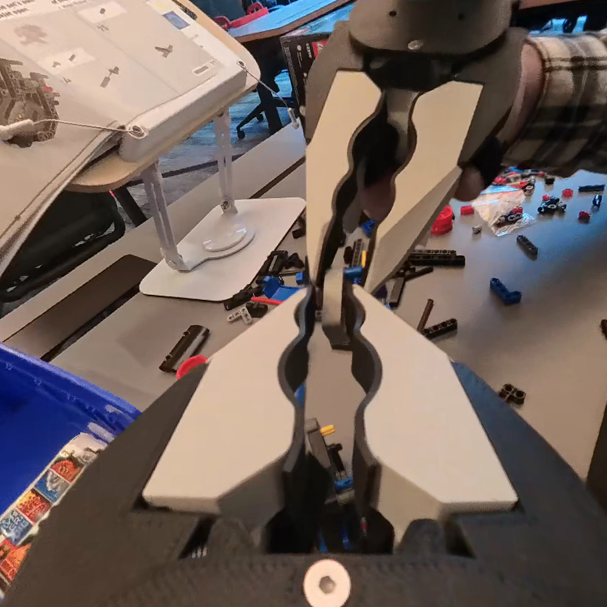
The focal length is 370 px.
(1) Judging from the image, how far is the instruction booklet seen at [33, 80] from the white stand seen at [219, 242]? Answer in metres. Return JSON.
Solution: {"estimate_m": 0.240}
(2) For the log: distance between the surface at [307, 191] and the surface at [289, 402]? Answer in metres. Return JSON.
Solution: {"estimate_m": 0.108}
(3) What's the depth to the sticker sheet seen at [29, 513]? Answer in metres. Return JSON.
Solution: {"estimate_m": 0.288}
